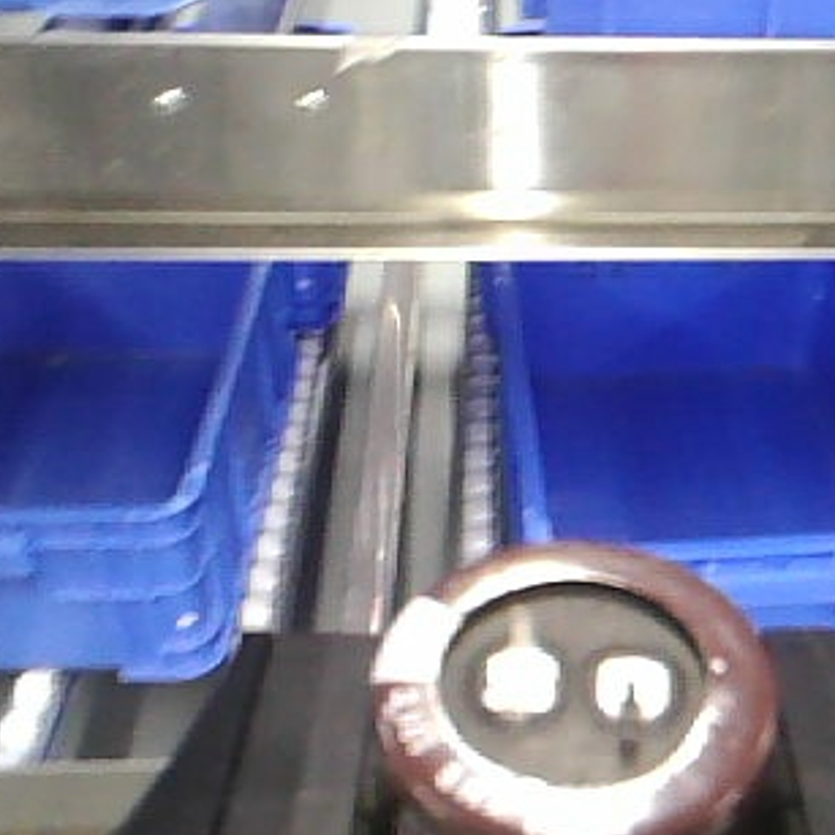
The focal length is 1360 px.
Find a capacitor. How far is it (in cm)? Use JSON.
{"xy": [577, 694], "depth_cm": 9.7}
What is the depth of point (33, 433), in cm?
119.8
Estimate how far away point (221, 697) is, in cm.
10.2
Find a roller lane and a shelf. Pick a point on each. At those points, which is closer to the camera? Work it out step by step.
Roller lane: pixel (281, 520), depth: about 109.9 cm
Shelf: pixel (572, 137), depth: about 57.9 cm
Comparison: 57.9 < 109.9
Closer to the camera: shelf
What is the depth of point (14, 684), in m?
1.022
